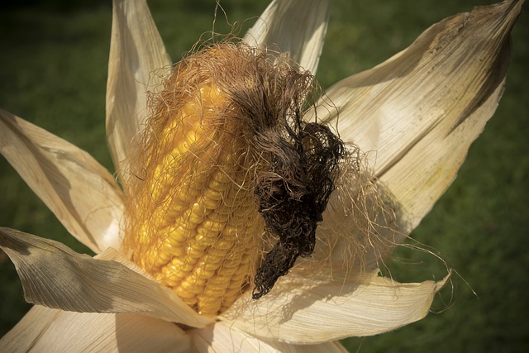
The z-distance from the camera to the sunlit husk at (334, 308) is 0.403 meters.
